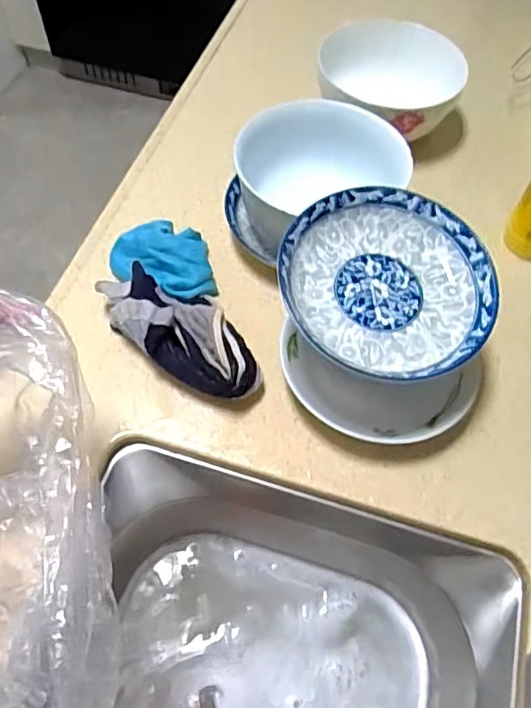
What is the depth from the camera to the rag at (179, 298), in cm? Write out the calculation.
Edge pixels: (154, 220), (231, 399)
Physical size across the line of sight ≈ 19.0 cm
Size in the image = sqrt((231 - 154)^2 + (399 - 220)^2) = 195 px
Focal length ≈ 570 px
Depth = focal length * physical size / size in the image = 570 * 19.0 / 195 = 55.5 cm
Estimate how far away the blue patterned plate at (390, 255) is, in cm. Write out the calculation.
Edge pixels: (279, 283), (497, 283)
Physical size across the line of sight ≈ 18.6 cm
Size in the image = 497 - 279 = 218 px
Depth = focal length * physical size / size in the image = 570 * 18.6 / 218 = 48.6 cm
